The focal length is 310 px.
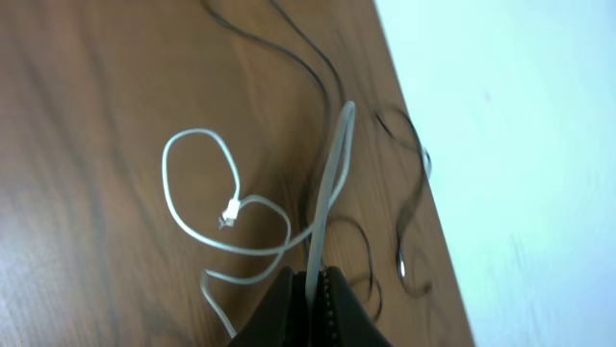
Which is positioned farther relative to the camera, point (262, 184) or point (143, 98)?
point (262, 184)

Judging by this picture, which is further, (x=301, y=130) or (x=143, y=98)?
(x=301, y=130)

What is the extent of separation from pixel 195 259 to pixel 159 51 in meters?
0.28

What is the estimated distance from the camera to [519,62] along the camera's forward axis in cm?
49.4

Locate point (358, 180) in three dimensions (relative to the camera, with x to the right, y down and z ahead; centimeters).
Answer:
(8.9, 1.3, 58.0)

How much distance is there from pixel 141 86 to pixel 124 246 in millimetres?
203

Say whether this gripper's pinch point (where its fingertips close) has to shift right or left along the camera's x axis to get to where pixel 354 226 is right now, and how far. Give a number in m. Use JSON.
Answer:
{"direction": "right", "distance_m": 0.080}

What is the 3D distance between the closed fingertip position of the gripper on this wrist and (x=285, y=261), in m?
0.40

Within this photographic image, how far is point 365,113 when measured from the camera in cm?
61.2

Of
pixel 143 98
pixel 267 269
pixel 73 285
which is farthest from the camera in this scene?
pixel 267 269

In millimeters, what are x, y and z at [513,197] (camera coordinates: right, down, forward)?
(363, 42, 554)

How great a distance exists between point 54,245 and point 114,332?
0.387 feet

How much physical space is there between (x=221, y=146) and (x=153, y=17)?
0.20m

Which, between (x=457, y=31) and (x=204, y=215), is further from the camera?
(x=457, y=31)

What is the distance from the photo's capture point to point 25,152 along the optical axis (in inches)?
13.16

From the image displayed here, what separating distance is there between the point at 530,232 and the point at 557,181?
10.5cm

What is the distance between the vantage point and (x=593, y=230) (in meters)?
0.48

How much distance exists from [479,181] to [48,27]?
69.5 centimetres

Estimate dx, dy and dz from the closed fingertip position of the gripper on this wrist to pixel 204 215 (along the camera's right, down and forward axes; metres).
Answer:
(-0.143, 0.023, 0.330)

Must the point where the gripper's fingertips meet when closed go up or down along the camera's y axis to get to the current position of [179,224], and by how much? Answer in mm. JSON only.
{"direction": "down", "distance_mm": 32}

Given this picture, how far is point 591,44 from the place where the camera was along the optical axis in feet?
1.40

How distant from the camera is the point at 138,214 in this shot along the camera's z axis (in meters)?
0.38

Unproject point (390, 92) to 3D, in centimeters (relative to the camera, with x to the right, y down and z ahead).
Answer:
(16.9, -17.2, 65.9)

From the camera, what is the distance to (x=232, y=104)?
46.7 cm

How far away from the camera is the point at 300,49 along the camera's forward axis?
0.55 m

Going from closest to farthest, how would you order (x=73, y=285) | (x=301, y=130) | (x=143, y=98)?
(x=73, y=285) → (x=143, y=98) → (x=301, y=130)

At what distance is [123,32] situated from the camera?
15.78 inches
